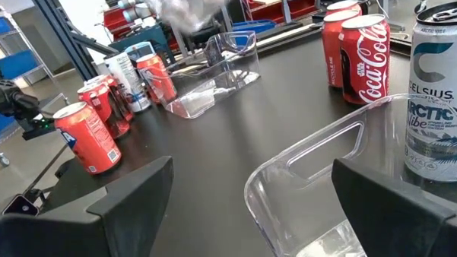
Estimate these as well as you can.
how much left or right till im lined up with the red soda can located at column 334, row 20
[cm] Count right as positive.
15.6
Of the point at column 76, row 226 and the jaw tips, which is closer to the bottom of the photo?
the point at column 76, row 226
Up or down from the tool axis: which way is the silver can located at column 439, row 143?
down
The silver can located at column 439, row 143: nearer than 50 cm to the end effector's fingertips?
yes
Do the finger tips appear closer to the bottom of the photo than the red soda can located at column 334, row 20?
yes
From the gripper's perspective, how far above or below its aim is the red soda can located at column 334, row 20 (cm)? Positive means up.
7.4
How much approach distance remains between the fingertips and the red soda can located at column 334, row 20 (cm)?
32.2
